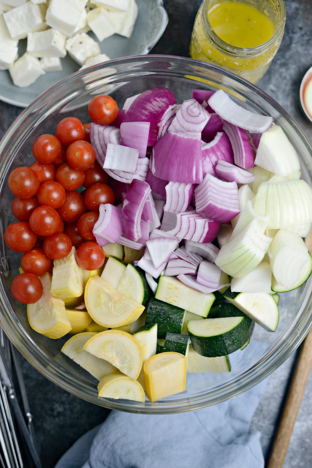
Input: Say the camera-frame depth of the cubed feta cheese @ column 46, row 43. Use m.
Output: I'd say 0.475 m.
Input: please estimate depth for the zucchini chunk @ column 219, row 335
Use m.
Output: It's about 0.396 m away.
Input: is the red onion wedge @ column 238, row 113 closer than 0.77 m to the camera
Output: Yep
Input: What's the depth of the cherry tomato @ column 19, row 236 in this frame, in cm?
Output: Estimated at 40.6 cm.
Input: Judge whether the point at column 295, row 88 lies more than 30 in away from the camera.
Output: Nope
